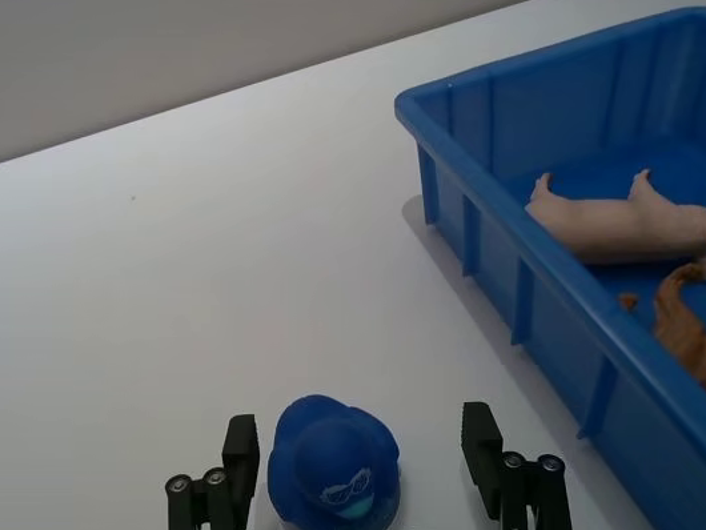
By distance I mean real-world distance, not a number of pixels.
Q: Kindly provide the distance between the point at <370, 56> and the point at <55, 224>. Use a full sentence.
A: Taking depth into account, the point at <370, 56> and the point at <55, 224> are 289 mm apart.
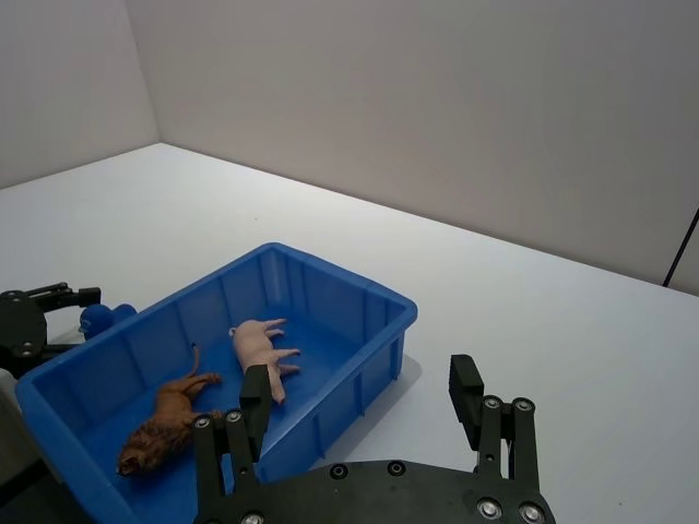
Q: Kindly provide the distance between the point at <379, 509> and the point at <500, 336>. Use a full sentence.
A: Taking depth into account, the point at <379, 509> and the point at <500, 336> are 343 mm apart.
